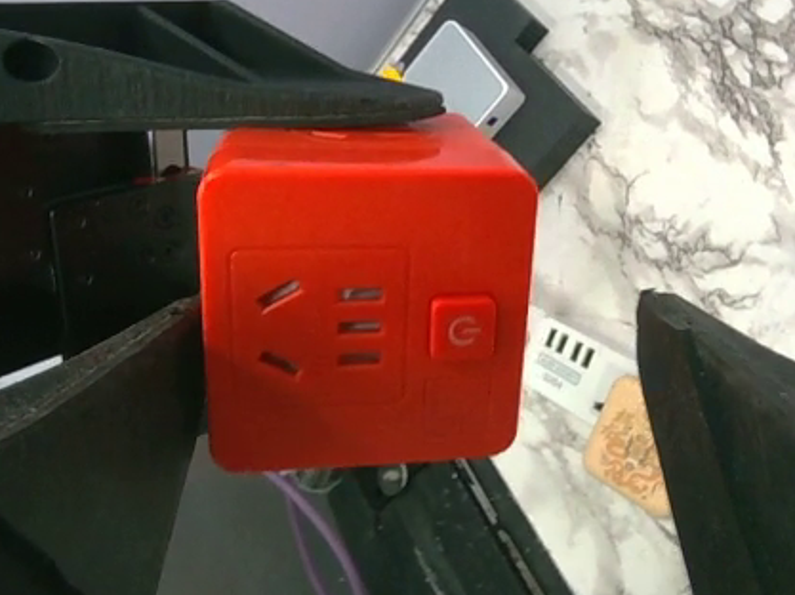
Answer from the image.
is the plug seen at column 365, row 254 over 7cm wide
No.

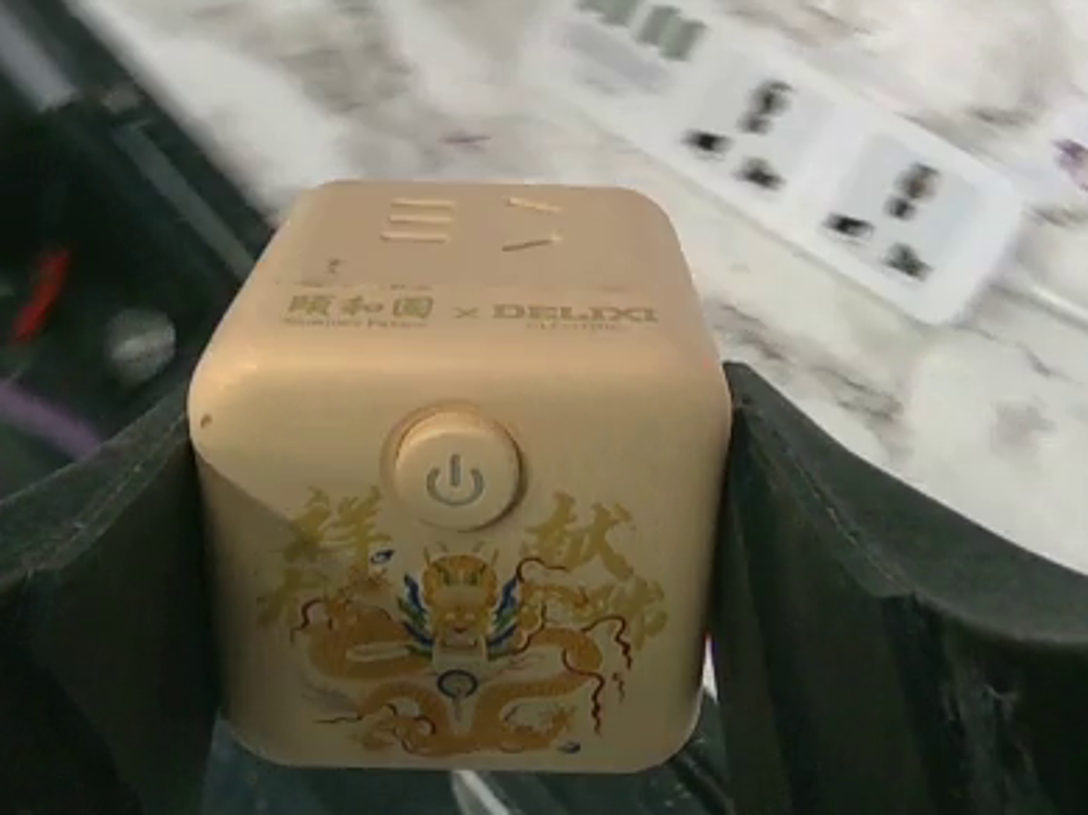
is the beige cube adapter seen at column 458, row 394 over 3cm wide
Yes.

